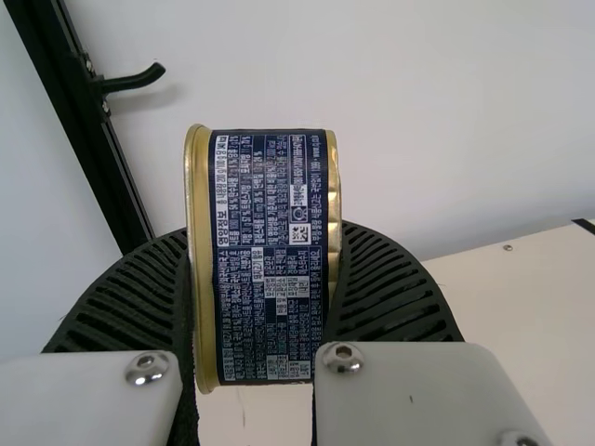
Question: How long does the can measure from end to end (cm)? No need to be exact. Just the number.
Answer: 8

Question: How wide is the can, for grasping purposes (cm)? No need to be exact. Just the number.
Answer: 4

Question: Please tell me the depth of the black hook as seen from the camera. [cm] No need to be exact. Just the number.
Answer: 41

